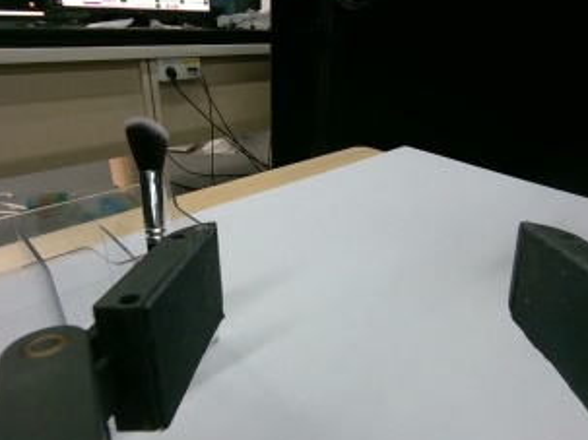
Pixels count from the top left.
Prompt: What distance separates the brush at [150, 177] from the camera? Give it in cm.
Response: It's 27.3 centimeters away.

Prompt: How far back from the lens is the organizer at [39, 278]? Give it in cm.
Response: Close to 20.2 centimeters.

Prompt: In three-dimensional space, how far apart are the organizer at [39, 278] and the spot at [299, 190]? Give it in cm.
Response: I get 36.5 centimeters.

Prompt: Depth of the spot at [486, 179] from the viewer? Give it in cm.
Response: Its depth is about 56.6 centimeters.

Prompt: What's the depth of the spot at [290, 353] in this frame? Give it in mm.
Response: Looks like 288 millimeters.

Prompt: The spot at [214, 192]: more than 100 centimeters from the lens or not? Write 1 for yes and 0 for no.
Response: 0

